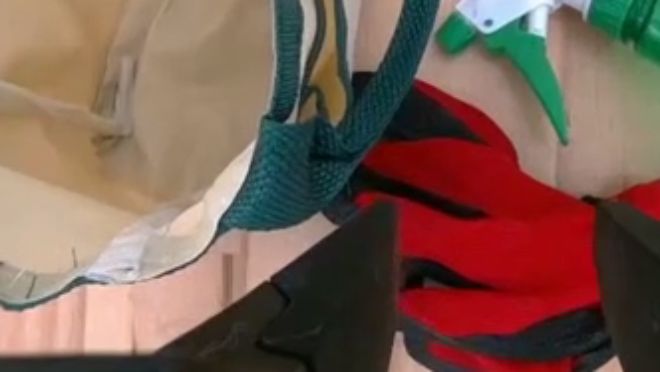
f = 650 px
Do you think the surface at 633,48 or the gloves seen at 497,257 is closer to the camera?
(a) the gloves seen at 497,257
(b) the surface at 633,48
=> a
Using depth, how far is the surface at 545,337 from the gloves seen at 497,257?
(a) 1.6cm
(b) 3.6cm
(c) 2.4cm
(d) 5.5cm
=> b
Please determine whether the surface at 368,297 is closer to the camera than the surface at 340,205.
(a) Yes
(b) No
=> a
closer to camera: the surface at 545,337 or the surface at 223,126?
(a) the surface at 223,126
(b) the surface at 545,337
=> b
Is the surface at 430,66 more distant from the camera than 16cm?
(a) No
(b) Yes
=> b
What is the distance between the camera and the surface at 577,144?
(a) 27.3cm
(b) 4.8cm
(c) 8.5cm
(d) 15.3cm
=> a
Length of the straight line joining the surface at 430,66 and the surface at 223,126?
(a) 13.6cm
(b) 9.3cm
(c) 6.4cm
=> b
